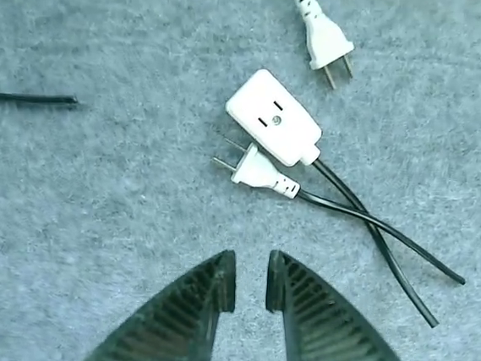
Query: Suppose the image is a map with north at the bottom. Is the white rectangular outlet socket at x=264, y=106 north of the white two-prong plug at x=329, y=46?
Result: yes
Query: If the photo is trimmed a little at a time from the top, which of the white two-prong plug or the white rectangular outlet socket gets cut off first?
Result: the white two-prong plug
